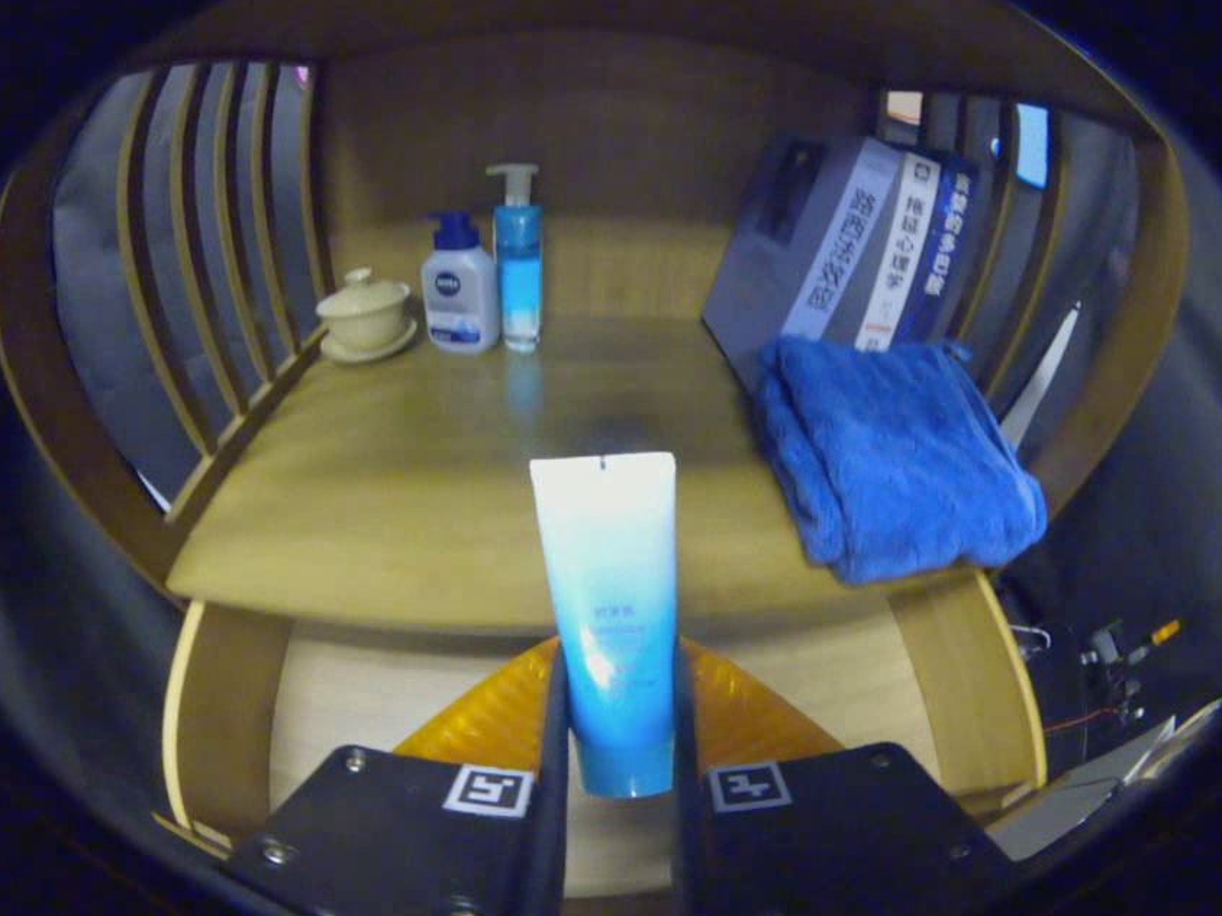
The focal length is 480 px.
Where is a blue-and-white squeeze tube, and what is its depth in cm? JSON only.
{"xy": [608, 609], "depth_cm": 10.8}
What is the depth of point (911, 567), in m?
0.214
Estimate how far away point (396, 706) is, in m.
0.255
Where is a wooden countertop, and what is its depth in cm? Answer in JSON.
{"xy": [412, 492], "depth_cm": 25.1}
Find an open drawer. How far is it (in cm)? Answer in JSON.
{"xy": [337, 687], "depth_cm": 25.5}
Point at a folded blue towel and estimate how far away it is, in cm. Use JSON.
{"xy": [896, 458], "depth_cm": 22.1}
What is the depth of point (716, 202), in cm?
38.2
